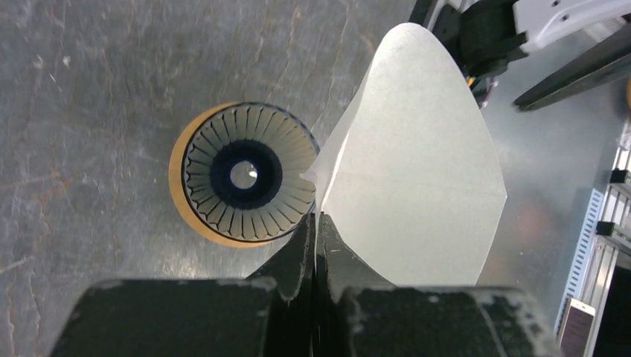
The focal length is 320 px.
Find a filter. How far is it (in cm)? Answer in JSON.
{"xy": [246, 148], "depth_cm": 26.9}
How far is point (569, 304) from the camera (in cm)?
59.5
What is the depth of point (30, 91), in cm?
33.4
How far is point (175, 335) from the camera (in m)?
0.030
